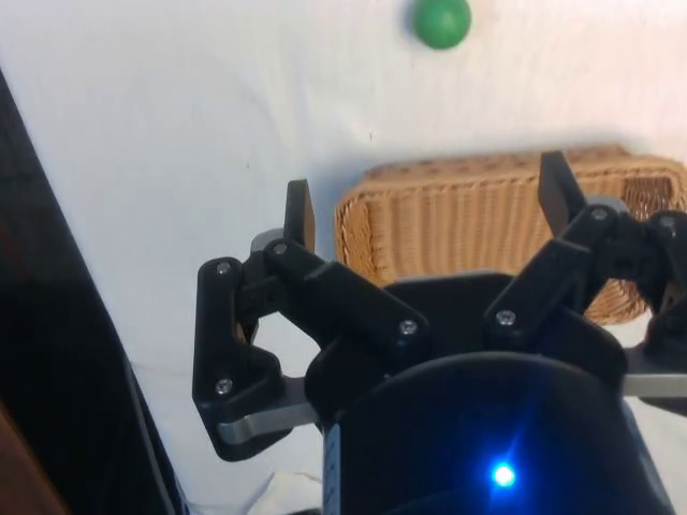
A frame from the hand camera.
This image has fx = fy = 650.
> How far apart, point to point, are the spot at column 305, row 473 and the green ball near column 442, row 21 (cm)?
64.8 cm
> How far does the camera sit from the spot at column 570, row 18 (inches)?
20.0 in
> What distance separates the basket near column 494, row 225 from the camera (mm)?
621 mm
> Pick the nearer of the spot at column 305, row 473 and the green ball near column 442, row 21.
the green ball near column 442, row 21
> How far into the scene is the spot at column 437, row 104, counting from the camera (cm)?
55.2 cm
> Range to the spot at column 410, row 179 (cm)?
53.1 cm
